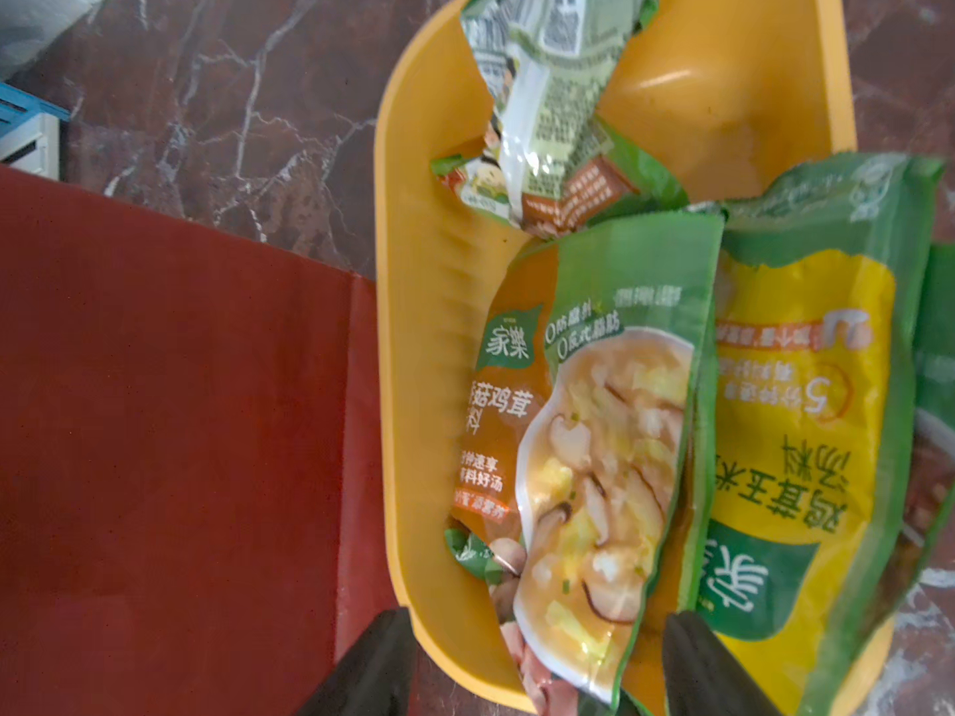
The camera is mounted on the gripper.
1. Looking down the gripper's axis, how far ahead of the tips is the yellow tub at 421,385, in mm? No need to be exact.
110
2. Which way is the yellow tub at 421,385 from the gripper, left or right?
left
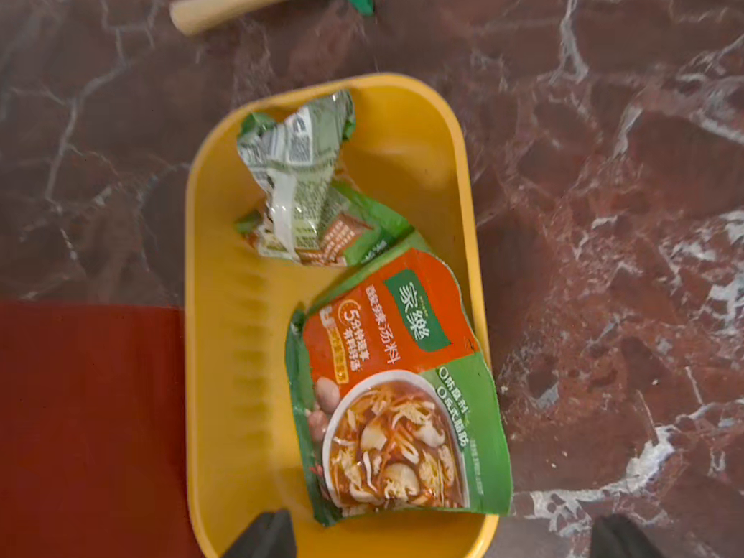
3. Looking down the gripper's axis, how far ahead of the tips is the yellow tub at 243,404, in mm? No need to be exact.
156
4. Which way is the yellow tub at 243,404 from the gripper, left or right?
left
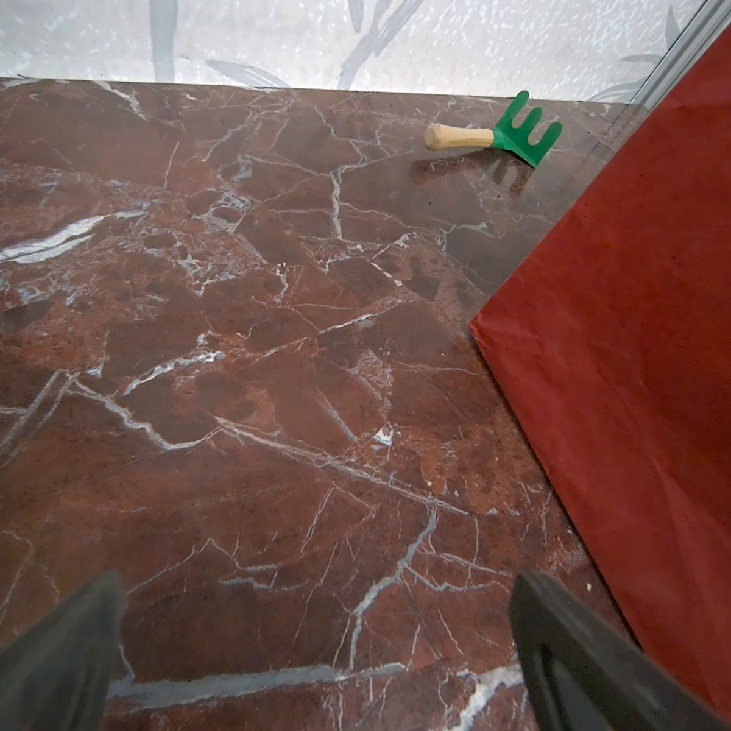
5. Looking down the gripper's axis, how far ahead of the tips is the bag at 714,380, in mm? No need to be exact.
82
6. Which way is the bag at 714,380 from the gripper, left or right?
right
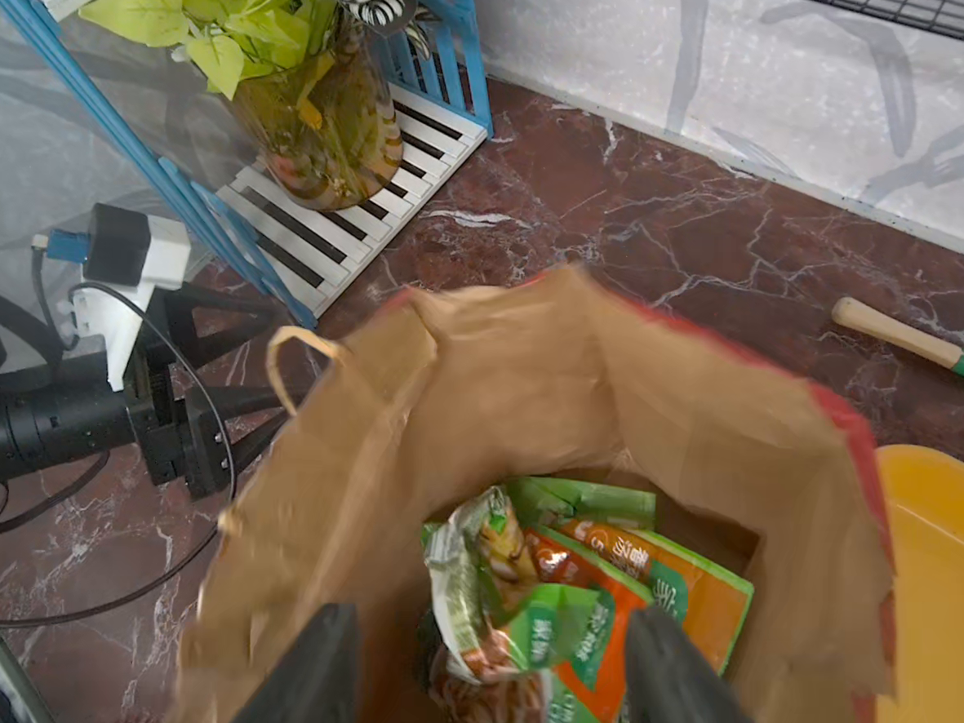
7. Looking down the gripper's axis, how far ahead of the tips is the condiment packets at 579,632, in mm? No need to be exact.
103
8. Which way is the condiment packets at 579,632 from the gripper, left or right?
right
